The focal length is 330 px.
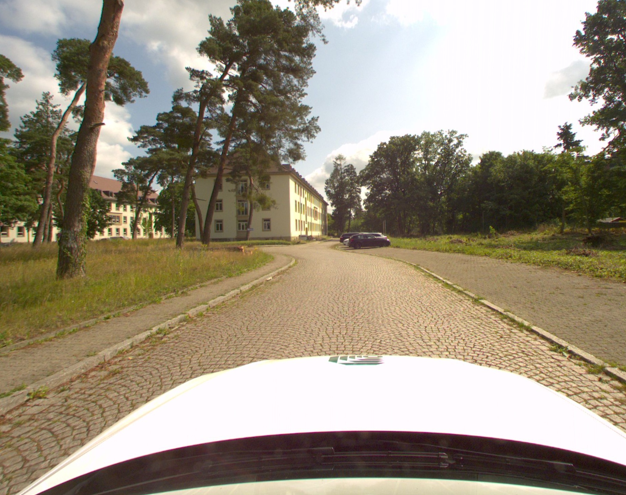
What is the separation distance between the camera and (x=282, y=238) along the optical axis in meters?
58.1

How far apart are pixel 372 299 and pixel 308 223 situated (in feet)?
228

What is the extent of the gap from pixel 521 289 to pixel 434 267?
6188 millimetres

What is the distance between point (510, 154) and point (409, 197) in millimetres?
20774

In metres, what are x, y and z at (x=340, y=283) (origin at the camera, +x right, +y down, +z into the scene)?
(0.86, 1.06, 10.02)

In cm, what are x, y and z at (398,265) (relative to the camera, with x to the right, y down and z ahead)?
(401, 85, 1512)

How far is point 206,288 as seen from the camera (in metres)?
10.1

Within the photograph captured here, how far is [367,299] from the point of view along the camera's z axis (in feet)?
24.9

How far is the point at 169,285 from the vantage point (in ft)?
31.0

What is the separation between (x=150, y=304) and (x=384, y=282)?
20.2 ft

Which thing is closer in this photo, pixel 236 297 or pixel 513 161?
pixel 236 297

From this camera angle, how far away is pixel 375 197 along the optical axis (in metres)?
75.4

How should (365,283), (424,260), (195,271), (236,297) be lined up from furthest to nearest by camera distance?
(424,260) → (195,271) → (365,283) → (236,297)

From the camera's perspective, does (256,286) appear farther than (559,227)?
No

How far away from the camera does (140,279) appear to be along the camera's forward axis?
30.4ft

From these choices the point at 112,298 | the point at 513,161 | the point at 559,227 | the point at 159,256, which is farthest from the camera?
the point at 513,161

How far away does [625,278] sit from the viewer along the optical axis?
828 centimetres

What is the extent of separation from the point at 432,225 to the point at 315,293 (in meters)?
72.9

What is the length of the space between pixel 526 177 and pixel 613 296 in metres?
63.2

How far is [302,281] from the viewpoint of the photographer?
10.9m

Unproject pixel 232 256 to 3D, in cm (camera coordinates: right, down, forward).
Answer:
(-355, 38, 1552)

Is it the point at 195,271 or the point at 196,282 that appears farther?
the point at 195,271

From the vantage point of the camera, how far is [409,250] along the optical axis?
88.2 ft
